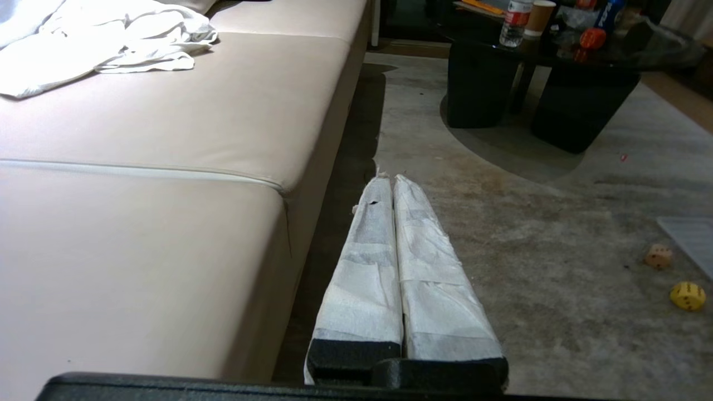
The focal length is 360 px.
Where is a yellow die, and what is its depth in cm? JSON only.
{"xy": [687, 293], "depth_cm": 89.5}
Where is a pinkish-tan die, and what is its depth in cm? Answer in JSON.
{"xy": [657, 258], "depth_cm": 99.2}
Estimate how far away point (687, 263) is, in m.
1.031
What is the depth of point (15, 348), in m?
0.319
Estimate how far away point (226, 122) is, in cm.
65.5
